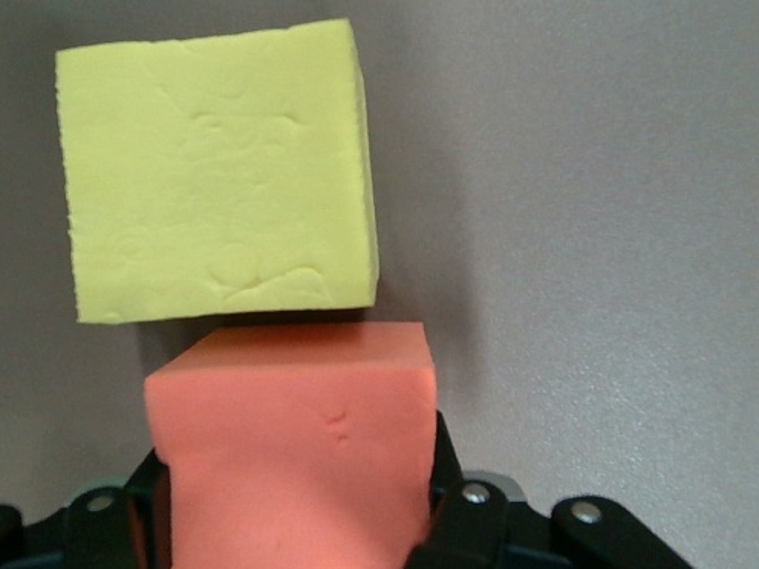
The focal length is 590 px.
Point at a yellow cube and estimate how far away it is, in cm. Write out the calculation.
Location: (219, 191)
Opposite edges: (65, 189), (368, 162)
Span in pixels = sqrt((368 - 65)^2 + (189 - 162)^2) = 304 px
True span: about 6.4 cm
Depth = focal length * true span / span in pixels = 590 * 6.4 / 304 = 12.4 cm
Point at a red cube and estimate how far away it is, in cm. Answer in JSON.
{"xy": [296, 438], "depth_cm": 12.3}
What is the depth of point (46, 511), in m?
0.194
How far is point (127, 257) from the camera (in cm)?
12.4
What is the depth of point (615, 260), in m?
0.171
